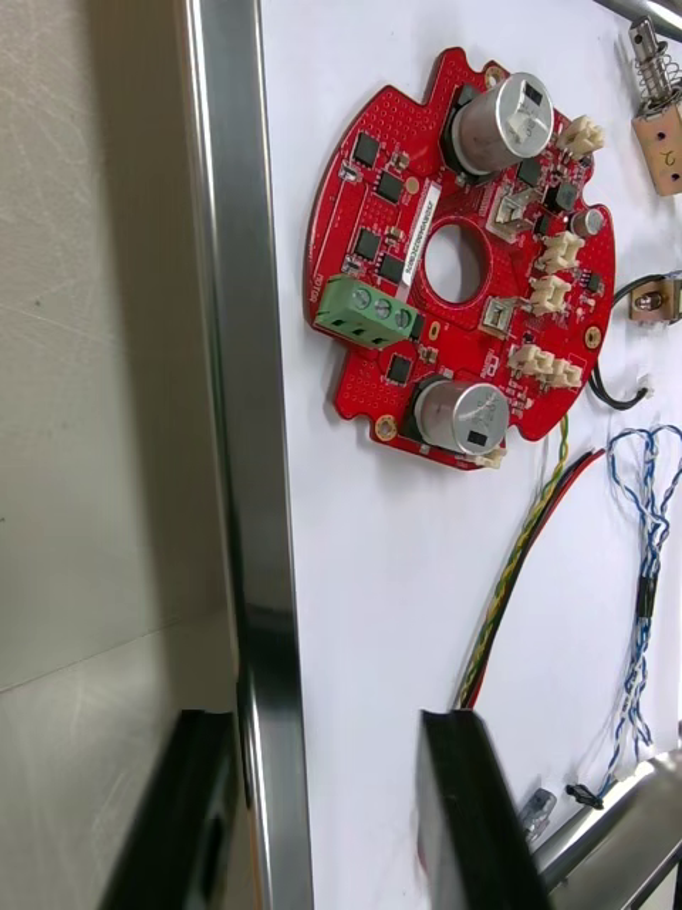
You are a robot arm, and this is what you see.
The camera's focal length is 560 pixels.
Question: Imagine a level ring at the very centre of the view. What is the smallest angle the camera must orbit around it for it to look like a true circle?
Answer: 38 degrees

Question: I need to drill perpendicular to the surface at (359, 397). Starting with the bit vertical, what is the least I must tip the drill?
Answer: 15 degrees

